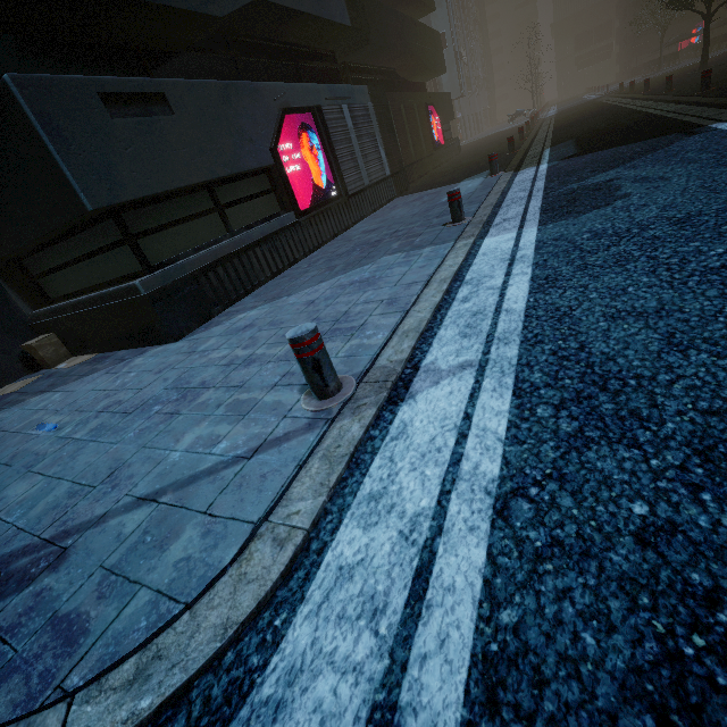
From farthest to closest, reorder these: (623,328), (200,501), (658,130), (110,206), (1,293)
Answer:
(658,130) > (1,293) > (110,206) > (623,328) > (200,501)

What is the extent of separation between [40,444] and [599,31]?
311 ft

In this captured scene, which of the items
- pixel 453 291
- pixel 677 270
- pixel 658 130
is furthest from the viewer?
pixel 658 130

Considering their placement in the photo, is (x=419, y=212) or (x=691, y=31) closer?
(x=419, y=212)

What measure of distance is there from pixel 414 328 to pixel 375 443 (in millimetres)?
1438

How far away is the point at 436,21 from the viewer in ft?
108

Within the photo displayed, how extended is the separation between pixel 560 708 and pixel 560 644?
16 cm

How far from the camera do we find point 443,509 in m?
1.67

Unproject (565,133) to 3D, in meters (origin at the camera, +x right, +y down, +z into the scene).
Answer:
(7.87, -8.97, 14.18)

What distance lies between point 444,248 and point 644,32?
61.9 metres

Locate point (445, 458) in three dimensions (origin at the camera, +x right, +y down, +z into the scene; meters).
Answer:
(0.44, 0.50, 1.93)

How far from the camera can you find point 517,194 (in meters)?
7.14

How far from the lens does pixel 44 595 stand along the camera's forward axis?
1.94 meters

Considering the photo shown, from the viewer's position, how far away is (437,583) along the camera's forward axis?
1.40 m

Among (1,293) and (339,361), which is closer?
(339,361)

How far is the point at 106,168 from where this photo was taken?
4.93 meters

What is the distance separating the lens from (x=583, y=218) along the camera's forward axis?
4.60 m

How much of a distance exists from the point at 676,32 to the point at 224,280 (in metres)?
62.6

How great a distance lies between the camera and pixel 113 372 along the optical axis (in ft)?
17.5

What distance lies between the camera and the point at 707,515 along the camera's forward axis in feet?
4.29

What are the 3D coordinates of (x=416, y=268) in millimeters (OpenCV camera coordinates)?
(711, -1276, 4891)

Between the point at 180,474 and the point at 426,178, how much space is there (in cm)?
1669

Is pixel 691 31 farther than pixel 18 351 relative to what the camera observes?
Yes
